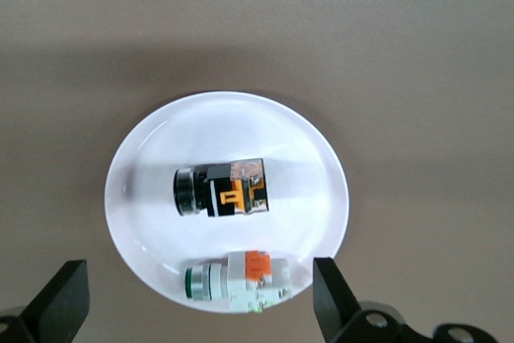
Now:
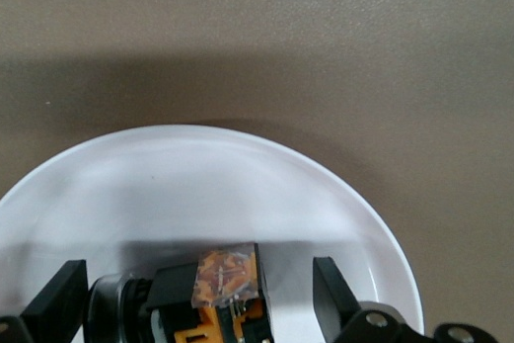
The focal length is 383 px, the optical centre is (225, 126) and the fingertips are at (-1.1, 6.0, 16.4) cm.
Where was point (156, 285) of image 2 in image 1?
[210, 171]
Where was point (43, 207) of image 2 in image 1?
[149, 136]
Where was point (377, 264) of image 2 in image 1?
[328, 177]
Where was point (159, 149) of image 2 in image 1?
[212, 105]
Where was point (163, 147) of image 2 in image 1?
[214, 104]
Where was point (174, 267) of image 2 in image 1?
[217, 167]
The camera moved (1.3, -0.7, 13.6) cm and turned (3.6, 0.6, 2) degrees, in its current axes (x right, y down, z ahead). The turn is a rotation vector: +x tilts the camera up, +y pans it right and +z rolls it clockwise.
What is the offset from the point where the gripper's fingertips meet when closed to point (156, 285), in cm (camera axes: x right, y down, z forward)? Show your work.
In image 1: (210, 171)
Lens distortion: small
With the camera's turn undone = (210, 171) rotated by (-3.6, -0.6, -2) degrees = (208, 196)
Parallax in y = 196 - 285 = -89 px
Pixels from centre = 196 - 126 = 70 px
Depth = (focal length · move down - pixels from centre · move ahead) / parallax = (383 · (-0.7) - 70 · 13.6) / (-89) = (-268.1 - 952) / (-89) = -1220.1 / (-89) = 13.7 cm
Right of the camera = (x - centre x) · depth / focal length = (156 - 225) · 13.7 / 383 = -2.5 cm
Down from the camera = (y - centre y) · depth / focal length = (285 - 126) · 13.7 / 383 = 5.7 cm
Offset = (right, down, depth) - fingertips = (-2.5, 5.7, 13.7) - (-1.1, 6.0, 16.4) = (-1.4, -0.3, -2.7) cm
Between the fingers? maybe
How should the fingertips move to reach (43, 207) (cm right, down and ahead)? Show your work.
In image 1: (149, 136)
Lens distortion: small
With the camera's turn undone = (149, 136) rotated by (-3.6, -0.6, -2) degrees = (145, 163)
Parallax in x = 145 - 43 = 102 px
Pixels from centre = 145 - 225 = -80 px
Depth = (focal length · move right - pixels from centre · move ahead) / parallax = (383 · 1.3 - (-80) · 13.6) / 102 = (497.9 - (-1088)) / 102 = 1585.9 / 102 = 15.5 cm
Right of the camera = (x - centre x) · depth / focal length = (43 - 225) · 15.5 / 383 = -7.4 cm
Down from the camera = (y - centre y) · depth / focal length = (207 - 126) · 15.5 / 383 = 3.3 cm
Offset = (right, down, depth) - fingertips = (-7.4, 3.3, 15.5) - (-1.1, 6.0, 16.4) = (-6.3, -2.7, -0.9) cm
Between the fingers? no
